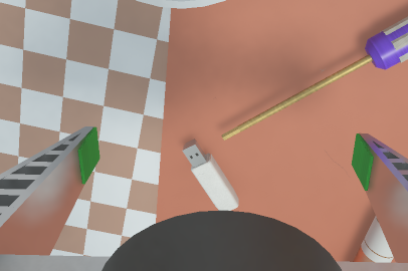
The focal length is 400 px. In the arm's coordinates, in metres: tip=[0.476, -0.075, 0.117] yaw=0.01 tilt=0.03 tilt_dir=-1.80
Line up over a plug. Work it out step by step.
Plug: at (211, 177)
Spot straight below the gripper: (228, 96)
Offset right in the image ≈ -0.007 m
Offset up in the image ≈ -0.043 m
Image right, in the arm's axes = (cos(yaw), sin(yaw)) = (cos(0.01), sin(0.01)) = (1.000, 0.010)
Image up, in the arm's axes = (-sin(yaw), cos(yaw)) = (-0.010, 1.000)
Move = offset right * image right + offset up * image up = -0.007 * (1.000, 0.010) + (-0.043) * (-0.010, 1.000) = (-0.007, -0.043) m
New position = tip + move = (0.476, -0.075) + (-0.007, -0.043) = (0.469, -0.118) m
Distance to move = sqrt((-0.007)^2 + (-0.043)^2) = 0.044 m
Lined up already (within 0.02 m)? 0.044 >= 0.02, so no
